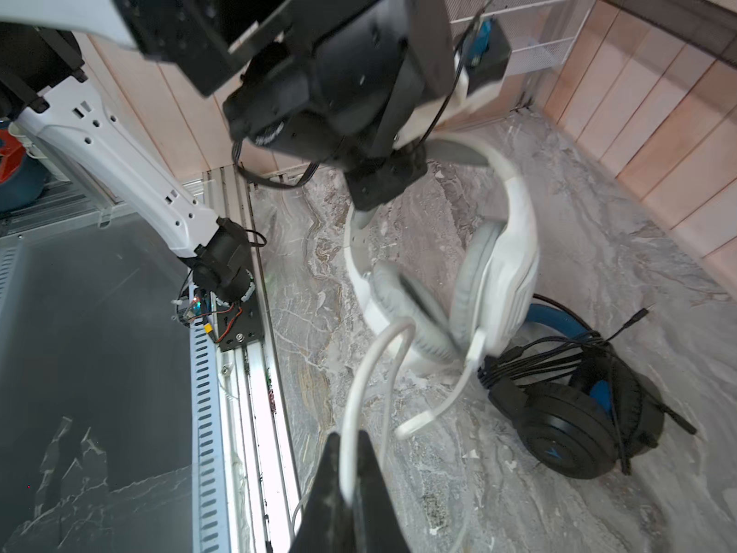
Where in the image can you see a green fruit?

not in the image

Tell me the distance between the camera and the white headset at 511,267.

24.8 cm

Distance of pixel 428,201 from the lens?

62.9 cm

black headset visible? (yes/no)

yes

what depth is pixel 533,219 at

25.6 cm

